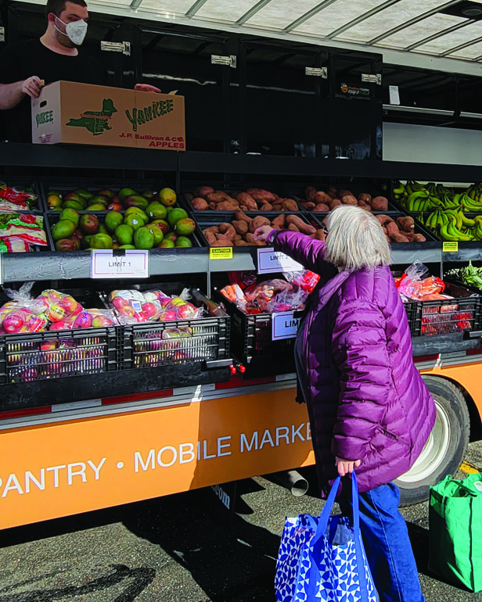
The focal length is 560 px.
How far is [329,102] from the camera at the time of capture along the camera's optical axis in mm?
4662

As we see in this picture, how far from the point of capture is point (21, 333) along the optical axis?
2.59m

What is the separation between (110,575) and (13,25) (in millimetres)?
3448

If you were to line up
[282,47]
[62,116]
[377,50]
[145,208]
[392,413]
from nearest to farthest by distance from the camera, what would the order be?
[392,413]
[62,116]
[145,208]
[282,47]
[377,50]

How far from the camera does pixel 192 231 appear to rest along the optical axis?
350 cm

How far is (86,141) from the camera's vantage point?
3155 mm

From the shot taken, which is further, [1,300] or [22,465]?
[1,300]

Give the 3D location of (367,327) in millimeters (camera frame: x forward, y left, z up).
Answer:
(2394, -538, -112)

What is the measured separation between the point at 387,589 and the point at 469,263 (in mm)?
2771

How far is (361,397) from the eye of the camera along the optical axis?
2.33m

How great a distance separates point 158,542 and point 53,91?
2639 millimetres

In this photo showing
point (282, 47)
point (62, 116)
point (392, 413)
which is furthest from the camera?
point (282, 47)

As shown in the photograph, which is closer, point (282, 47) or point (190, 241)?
point (190, 241)

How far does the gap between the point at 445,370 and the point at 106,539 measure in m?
2.38

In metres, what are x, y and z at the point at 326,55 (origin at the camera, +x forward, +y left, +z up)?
(4.60, -0.70, 2.01)

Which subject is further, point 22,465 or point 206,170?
point 206,170

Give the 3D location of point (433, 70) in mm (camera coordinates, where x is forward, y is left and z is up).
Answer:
(5849, -2014, 2406)

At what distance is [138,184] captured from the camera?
3.96 metres

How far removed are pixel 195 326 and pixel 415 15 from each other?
3.65 metres

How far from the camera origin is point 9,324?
2717 millimetres

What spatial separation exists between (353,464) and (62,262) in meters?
1.75

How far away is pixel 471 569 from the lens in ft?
9.29

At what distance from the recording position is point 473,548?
2.83 m
